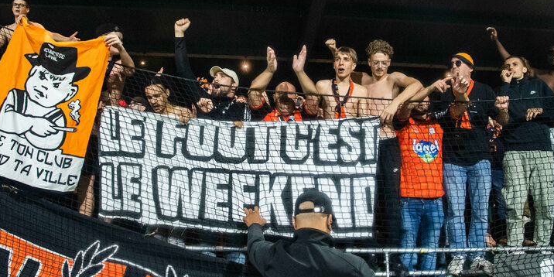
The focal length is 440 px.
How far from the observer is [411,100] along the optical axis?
150 inches

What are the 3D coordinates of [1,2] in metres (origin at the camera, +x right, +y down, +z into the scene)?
(-4.94, -2.43, 7.96)

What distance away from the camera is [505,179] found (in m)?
4.13

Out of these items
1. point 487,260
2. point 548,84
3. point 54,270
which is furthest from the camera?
point 548,84

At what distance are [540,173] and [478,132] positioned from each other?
2.26 ft

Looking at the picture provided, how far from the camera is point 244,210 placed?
142 inches

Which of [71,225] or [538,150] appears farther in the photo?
[538,150]

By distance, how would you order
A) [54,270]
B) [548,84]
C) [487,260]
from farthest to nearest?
[548,84] → [487,260] → [54,270]

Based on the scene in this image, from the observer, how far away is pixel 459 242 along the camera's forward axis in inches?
148

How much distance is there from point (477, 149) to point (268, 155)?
1.90m

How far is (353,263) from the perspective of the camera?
262 centimetres

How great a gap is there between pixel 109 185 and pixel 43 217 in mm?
537

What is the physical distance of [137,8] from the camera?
8.11 metres

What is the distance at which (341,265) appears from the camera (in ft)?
8.52

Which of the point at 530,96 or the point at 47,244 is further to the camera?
the point at 530,96

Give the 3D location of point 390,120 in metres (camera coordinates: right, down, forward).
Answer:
(0.98, -0.16, 3.77)

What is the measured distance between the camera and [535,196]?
401 cm

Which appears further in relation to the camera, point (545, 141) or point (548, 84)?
point (548, 84)

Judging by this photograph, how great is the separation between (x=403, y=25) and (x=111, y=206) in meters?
6.80

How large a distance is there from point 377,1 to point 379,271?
5.76 meters

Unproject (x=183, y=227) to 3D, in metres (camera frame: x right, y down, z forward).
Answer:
(-0.77, 0.73, 3.61)

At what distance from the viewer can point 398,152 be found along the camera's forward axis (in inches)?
156

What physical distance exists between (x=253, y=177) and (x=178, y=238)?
32.1 inches
